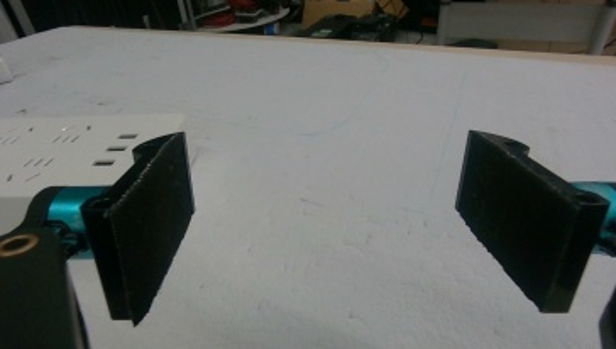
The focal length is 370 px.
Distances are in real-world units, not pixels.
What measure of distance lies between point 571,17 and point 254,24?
2.034 meters

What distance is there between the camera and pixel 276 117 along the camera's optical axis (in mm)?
286

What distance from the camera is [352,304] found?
149 millimetres

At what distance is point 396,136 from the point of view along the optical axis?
0.253 m

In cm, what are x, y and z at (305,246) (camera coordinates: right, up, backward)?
(-0.1, -3.4, -17.5)

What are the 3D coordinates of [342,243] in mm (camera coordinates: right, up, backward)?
(16, -33, -176)

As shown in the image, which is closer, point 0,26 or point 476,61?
point 476,61

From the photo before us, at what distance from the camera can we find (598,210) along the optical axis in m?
0.071

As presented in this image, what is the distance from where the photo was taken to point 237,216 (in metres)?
0.196

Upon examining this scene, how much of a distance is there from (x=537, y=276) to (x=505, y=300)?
75mm

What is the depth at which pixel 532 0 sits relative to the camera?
5.867ft

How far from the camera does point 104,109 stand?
324mm

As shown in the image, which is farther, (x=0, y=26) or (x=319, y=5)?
(x=319, y=5)

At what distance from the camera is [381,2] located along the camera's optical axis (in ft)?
7.935

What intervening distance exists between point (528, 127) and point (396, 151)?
93 millimetres

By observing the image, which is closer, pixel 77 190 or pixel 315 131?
pixel 77 190

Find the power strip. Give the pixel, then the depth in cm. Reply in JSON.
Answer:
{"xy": [39, 163], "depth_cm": 19.7}

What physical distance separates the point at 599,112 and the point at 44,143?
1.198 feet
